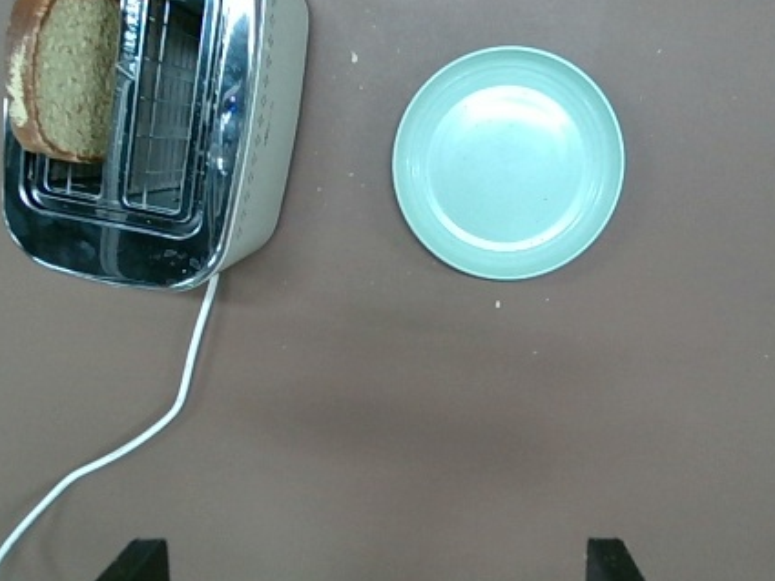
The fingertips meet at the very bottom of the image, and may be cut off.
1. Is the toaster located at column 247, row 115 within a radius of 50 cm around the gripper fingertips? Return JSON.
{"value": true}
